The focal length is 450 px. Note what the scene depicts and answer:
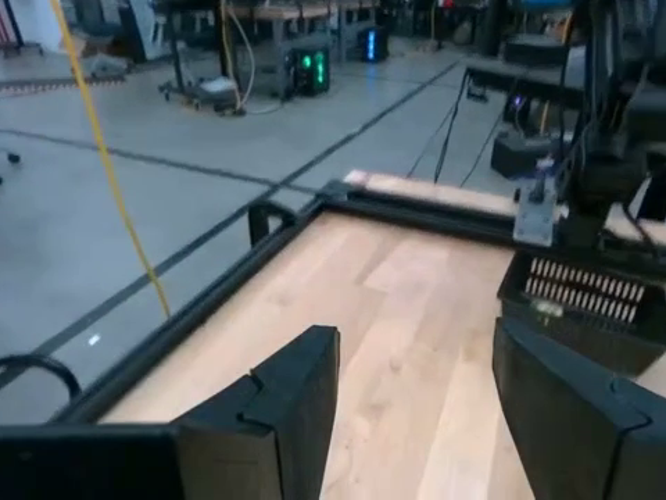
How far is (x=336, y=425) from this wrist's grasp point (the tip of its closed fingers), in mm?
283

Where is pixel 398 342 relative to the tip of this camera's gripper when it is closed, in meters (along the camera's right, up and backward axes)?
(0.047, -0.072, -0.335)

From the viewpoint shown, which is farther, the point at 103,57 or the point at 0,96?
the point at 103,57

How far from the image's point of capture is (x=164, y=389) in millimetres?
402

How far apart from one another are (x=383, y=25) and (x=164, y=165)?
12.859ft

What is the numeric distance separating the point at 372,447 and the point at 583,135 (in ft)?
1.333

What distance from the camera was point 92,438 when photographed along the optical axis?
0.038 meters

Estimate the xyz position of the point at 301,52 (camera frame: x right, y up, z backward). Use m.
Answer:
(-0.292, 1.924, -4.425)

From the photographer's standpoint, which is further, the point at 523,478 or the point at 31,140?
the point at 31,140

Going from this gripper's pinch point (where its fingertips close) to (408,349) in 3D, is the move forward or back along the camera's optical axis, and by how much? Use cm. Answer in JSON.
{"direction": "forward", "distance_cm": 32.7}

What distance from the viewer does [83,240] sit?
2275 mm

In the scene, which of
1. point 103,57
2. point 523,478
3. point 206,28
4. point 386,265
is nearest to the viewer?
point 523,478

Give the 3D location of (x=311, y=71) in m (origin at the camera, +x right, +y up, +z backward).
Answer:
(-0.202, 1.773, -4.518)

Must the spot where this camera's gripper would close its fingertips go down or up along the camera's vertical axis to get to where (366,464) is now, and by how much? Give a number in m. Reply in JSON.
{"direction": "down", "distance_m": 0.140}

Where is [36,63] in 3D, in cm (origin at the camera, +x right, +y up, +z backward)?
(-328.3, 208.1, -530.4)

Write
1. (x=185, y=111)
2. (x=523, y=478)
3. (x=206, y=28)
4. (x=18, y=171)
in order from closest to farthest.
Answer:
1. (x=523, y=478)
2. (x=18, y=171)
3. (x=185, y=111)
4. (x=206, y=28)

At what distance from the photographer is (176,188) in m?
2.798

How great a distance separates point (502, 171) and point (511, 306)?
284.7cm

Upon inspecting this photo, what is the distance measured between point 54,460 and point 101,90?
558.2 centimetres

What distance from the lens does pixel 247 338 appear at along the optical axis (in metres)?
0.454

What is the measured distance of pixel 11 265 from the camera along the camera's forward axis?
6.862 ft

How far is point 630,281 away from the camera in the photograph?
17.81 inches

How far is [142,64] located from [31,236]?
3.905m

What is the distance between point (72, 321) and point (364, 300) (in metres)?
1.630

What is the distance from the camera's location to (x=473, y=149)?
3.401 meters

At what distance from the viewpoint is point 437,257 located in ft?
1.894

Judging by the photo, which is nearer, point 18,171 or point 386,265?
point 386,265
